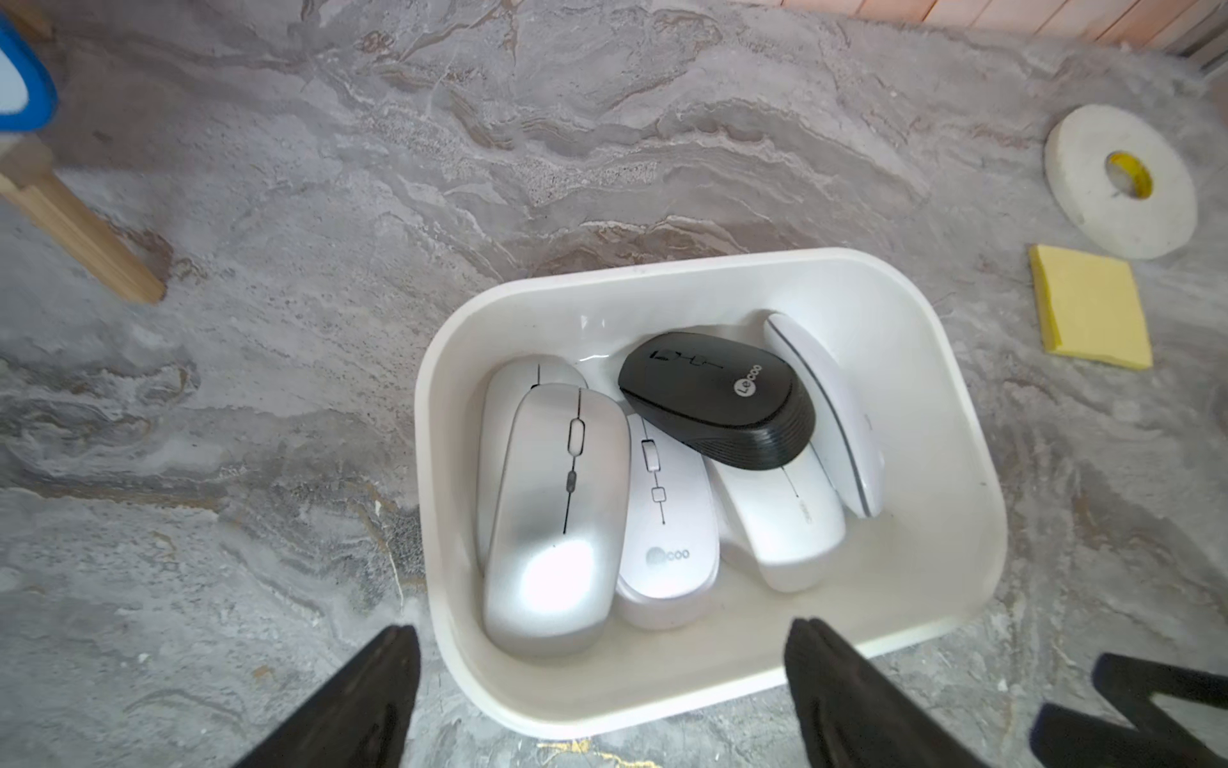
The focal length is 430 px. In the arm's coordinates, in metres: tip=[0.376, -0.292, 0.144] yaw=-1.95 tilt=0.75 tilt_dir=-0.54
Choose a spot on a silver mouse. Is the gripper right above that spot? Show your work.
Silver mouse: at (554, 505)
Going straight down, the gripper lands at: (572, 579)
Error right in the picture ~ -0.008 m
Error up in the picture ~ 0.029 m
Picture right, in the arm's axes = (cos(yaw), sin(yaw)) = (cos(-1.95), sin(-1.95)) = (-0.370, -0.929)
Picture up, in the arm's axes = (-sin(yaw), cos(yaw)) = (0.929, -0.370)
Move = error right * picture right + error up * picture up = -0.008 * (-0.370, -0.929) + 0.029 * (0.929, -0.370) = (0.030, -0.003) m
Goal = tip + move = (0.376, -0.292) + (0.030, -0.003) = (0.406, -0.295) m
Length of the move = sqrt(0.030**2 + (-0.003)**2) = 0.030 m
Lined up (within 0.02 m)? 0.030 >= 0.02, so no
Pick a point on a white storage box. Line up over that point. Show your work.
White storage box: at (666, 272)
Going straight down, the gripper lands at: (572, 579)
Error right in the picture ~ 0.039 m
Error up in the picture ~ 0.126 m
Picture right, in the arm's axes = (cos(yaw), sin(yaw)) = (cos(-1.95), sin(-1.95)) = (-0.370, -0.929)
Picture up, in the arm's axes = (-sin(yaw), cos(yaw)) = (0.929, -0.370)
Move = error right * picture right + error up * picture up = 0.039 * (-0.370, -0.929) + 0.126 * (0.929, -0.370) = (0.103, -0.083) m
Goal = tip + move = (0.376, -0.292) + (0.103, -0.083) = (0.479, -0.375) m
Length of the move = sqrt(0.103**2 + (-0.083)**2) = 0.132 m
Lined up before moving (within 0.02 m)? 0.132 >= 0.02, so no
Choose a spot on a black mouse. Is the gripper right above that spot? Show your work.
Black mouse: at (716, 398)
Going straight down, the gripper lands at: (572, 579)
Error right in the picture ~ 0.064 m
Error up in the picture ~ 0.074 m
Picture right, in the arm's axes = (cos(yaw), sin(yaw)) = (cos(-1.95), sin(-1.95)) = (-0.370, -0.929)
Picture up, in the arm's axes = (-sin(yaw), cos(yaw)) = (0.929, -0.370)
Move = error right * picture right + error up * picture up = 0.064 * (-0.370, -0.929) + 0.074 * (0.929, -0.370) = (0.045, -0.087) m
Goal = tip + move = (0.376, -0.292) + (0.045, -0.087) = (0.421, -0.379) m
Length of the move = sqrt(0.045**2 + (-0.087)**2) = 0.098 m
Lined up (within 0.02 m)? 0.098 >= 0.02, so no
